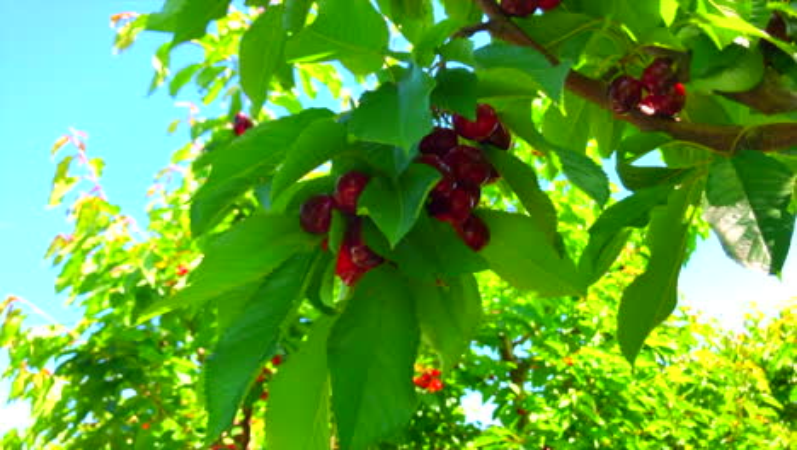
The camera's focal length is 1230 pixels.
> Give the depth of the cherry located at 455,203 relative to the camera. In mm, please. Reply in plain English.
The cherry located at 455,203 lies at roughly 604 mm from the camera.
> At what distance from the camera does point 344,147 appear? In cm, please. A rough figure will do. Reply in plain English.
Measured from the camera, point 344,147 is 60 cm away.
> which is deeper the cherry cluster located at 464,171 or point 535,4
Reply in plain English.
Ranking the cherry cluster located at 464,171 and point 535,4 by depth, the farther comes out as point 535,4.
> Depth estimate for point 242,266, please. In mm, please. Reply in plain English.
The depth of point 242,266 is 598 mm.
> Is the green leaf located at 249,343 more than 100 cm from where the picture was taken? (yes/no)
No
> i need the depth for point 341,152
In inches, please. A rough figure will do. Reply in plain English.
The z-distance from the camera to point 341,152 is 23 in.
